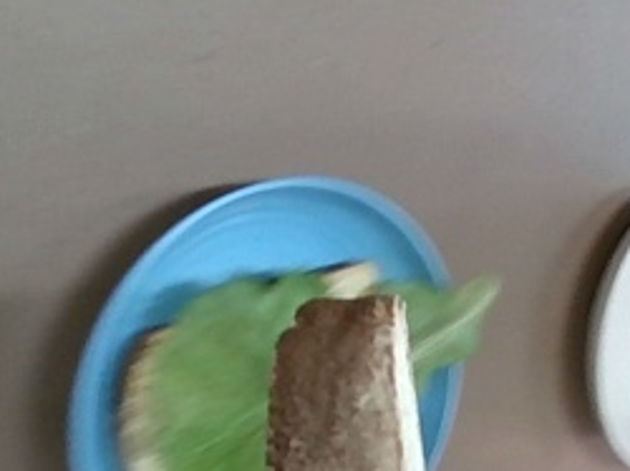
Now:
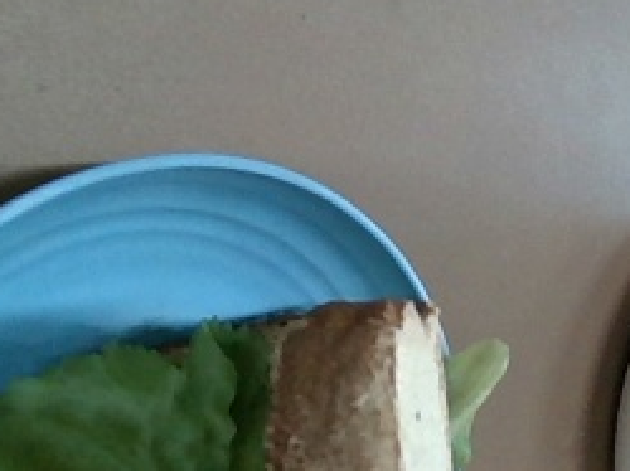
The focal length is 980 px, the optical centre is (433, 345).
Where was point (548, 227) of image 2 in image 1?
[527, 201]
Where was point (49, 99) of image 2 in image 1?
[209, 150]
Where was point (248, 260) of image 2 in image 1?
[319, 233]
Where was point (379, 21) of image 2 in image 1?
[399, 81]
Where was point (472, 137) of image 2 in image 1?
[467, 146]
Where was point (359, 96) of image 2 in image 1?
[387, 129]
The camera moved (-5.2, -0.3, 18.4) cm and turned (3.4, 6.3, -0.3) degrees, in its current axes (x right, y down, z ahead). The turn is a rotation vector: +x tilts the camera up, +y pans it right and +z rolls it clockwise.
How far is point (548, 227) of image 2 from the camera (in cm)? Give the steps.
Same point in image 1: (527, 201)
Lens distortion: small
Without the rotation = (527, 201) rotated by (-3.4, -6.3, 0.3) degrees = (419, 261)
Parallax in x = 419 - 548 = -129 px
Pixels from centre = 419 - 433 = -14 px
Depth = (focal length × move right - pixels from centre × move ahead) / parallax = (980 × (-5.2) - (-14) × 18.4) / (-129) = (-5096 - (-257.6)) / (-129) = -4838.4 / (-129) = 37.5 cm
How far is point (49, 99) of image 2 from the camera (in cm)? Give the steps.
Same point in image 1: (209, 150)
Lens distortion: small
Without the rotation = (209, 150) rotated by (-3.4, -6.3, 0.3) degrees = (96, 203)
Parallax in y = 203 - 99 = 104 px
Pixels from centre = 203 - 345 = -142 px
Depth = (focal length × move down - pixels from centre × move ahead) / parallax = (980 × (-0.3) - (-142) × 18.4) / 104 = (-294 - (-2612.8)) / 104 = 2318.8 / 104 = 22.3 cm
